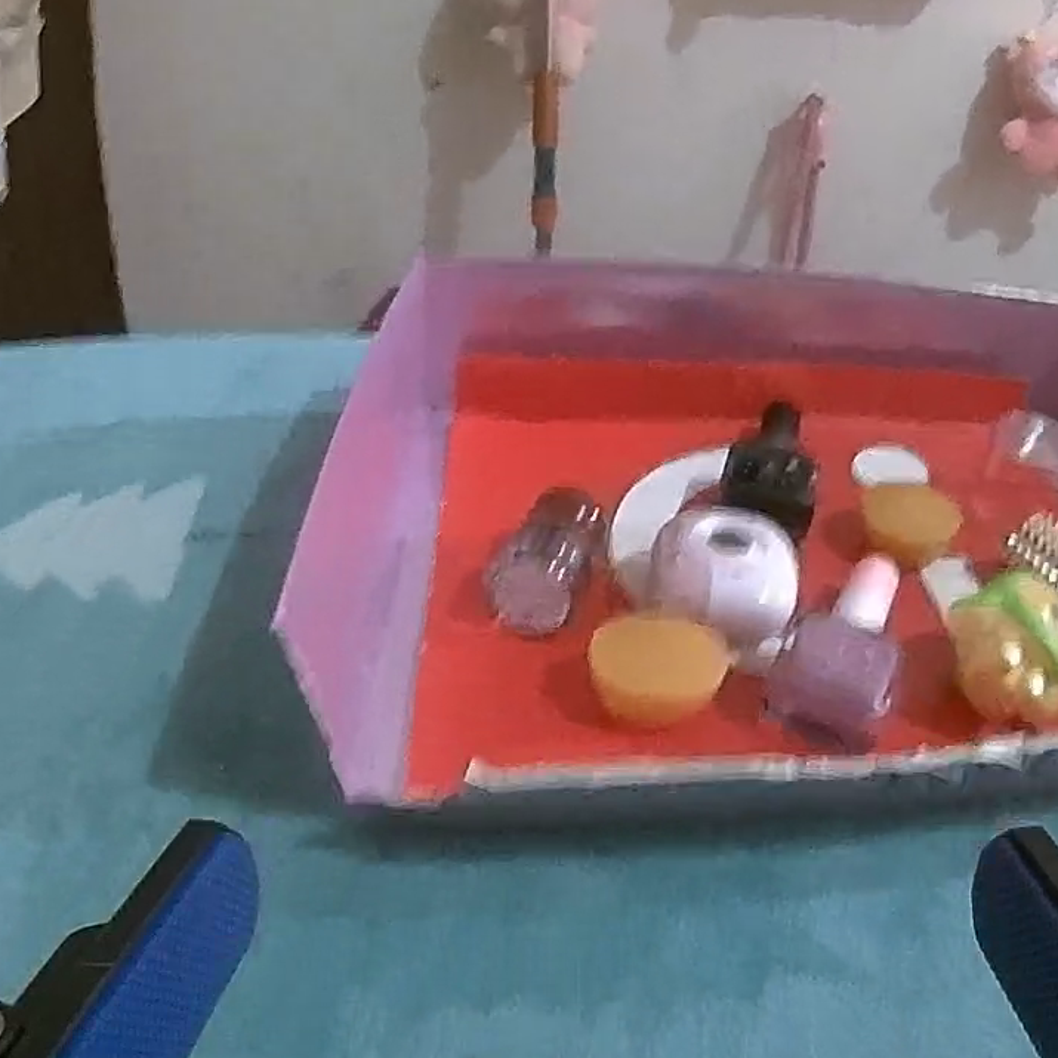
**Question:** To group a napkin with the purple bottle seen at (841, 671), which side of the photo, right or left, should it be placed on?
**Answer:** right

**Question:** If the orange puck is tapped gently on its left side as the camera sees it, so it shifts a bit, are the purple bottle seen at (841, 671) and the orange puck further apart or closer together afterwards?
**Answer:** closer together

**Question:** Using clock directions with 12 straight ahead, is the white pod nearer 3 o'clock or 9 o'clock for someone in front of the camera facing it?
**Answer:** 9 o'clock

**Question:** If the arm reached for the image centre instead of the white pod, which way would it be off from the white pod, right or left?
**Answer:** left

